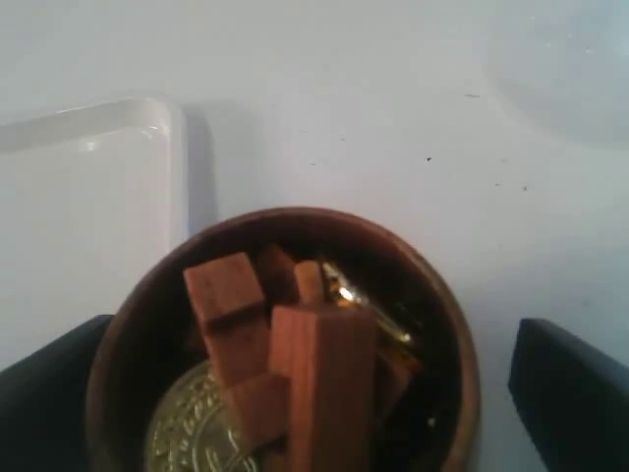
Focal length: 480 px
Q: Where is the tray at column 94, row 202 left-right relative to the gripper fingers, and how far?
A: The off-center distance of the tray at column 94, row 202 from the gripper centerline is 0.098 m to the left.
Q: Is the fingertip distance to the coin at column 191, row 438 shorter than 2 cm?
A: Nope.
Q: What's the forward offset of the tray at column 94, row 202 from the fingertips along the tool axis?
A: Only counting the approach direction, the tray at column 94, row 202 is forward of the fingertip plane by 0.102 m.
